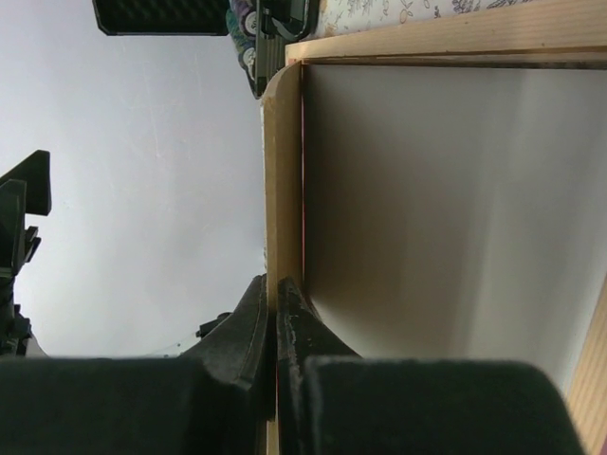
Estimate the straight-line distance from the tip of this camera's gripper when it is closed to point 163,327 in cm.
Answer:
89.1

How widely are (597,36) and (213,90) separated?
0.778 m

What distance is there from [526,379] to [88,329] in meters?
1.030

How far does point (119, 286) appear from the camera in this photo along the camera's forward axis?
35.07 inches

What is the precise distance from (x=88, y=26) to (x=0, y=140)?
0.276m

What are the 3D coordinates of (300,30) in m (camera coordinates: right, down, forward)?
(-0.004, -0.203, 0.423)

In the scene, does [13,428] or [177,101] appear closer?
[13,428]

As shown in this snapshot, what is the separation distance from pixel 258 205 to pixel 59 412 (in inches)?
35.36

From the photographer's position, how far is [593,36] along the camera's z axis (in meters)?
0.126

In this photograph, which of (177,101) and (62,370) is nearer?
(62,370)

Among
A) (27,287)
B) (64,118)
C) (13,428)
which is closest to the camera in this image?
(13,428)

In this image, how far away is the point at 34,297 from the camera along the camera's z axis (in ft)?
2.775

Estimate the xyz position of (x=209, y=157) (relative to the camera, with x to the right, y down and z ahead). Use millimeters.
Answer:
(-201, -148, 859)

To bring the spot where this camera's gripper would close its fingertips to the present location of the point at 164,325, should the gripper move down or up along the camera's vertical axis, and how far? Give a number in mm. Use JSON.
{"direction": "down", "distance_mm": 213}

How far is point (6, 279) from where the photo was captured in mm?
404

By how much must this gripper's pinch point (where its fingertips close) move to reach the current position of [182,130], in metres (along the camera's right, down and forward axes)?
(-0.238, -0.219, 0.679)

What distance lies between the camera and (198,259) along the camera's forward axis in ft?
3.025

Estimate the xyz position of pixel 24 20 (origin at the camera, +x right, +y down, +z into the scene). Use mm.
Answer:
(-498, -370, 694)

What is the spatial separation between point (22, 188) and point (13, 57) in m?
0.539

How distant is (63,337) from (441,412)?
1.052 m

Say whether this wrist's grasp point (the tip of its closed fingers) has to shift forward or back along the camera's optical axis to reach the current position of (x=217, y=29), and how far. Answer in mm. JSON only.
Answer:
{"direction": "forward", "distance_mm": 507}

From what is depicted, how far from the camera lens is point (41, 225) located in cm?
80.7

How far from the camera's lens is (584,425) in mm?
144

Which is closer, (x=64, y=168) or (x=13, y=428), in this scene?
(x=13, y=428)

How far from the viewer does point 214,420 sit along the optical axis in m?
0.040

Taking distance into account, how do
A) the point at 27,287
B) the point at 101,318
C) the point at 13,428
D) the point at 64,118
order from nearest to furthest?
1. the point at 13,428
2. the point at 64,118
3. the point at 27,287
4. the point at 101,318

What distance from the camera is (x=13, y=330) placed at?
460 millimetres
